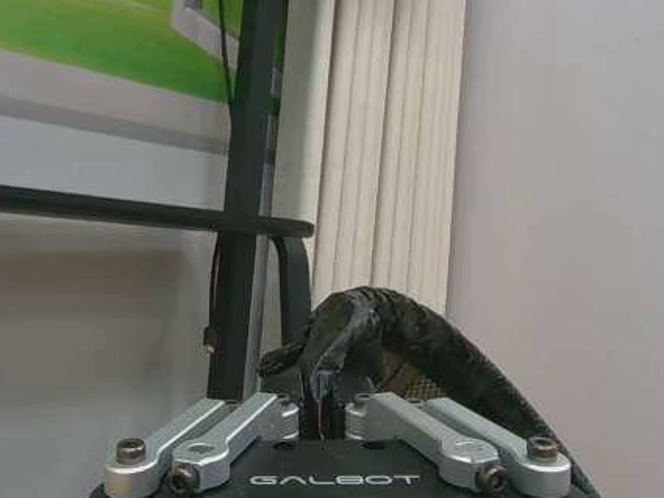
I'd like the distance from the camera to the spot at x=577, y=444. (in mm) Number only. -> 1035
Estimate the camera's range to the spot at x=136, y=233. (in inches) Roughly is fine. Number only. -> 36
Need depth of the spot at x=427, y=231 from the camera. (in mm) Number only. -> 1144
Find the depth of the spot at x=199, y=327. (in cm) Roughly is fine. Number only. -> 100
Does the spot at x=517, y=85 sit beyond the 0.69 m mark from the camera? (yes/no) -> Yes.
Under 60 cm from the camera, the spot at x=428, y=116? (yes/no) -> No.
